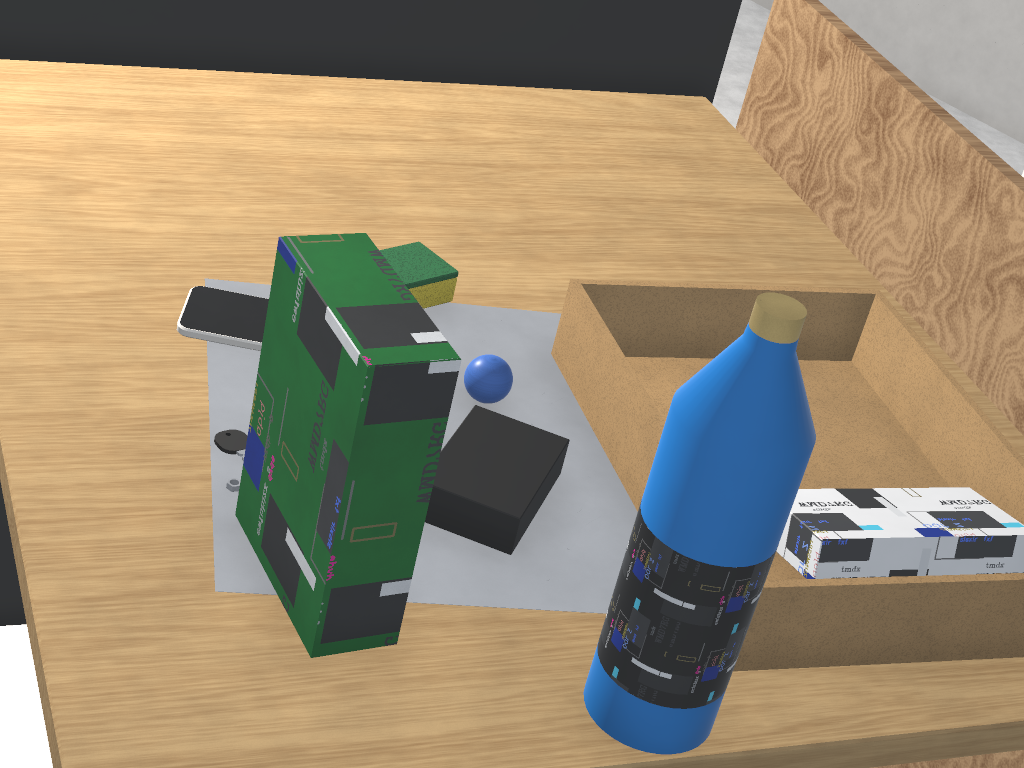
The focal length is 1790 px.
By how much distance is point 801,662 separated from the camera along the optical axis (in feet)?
4.08

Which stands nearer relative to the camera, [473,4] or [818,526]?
[818,526]

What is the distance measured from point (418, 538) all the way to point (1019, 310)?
79.7cm

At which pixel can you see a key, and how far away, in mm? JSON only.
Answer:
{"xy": [231, 442], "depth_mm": 1326}

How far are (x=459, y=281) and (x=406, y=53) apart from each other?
437 mm

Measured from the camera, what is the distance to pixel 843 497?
1.36 meters

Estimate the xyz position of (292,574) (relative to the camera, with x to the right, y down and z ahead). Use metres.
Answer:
(-0.144, 0.125, 1.168)

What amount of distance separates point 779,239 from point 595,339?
446 mm

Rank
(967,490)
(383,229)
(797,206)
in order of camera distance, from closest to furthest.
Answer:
(967,490), (383,229), (797,206)

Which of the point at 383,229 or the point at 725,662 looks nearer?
the point at 725,662

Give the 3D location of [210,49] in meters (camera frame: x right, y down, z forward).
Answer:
(-0.316, -0.351, 1.872)

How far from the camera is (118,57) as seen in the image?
1.84 m

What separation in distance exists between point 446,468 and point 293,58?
2.481 feet

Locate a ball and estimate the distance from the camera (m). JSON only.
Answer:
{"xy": [488, 379], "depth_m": 1.425}

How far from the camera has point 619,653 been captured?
44.22 inches

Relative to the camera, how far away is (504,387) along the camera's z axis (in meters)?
1.43

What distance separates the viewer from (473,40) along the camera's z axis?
1970mm

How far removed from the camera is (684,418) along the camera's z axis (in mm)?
1040

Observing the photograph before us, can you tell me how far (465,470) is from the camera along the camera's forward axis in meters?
1.30
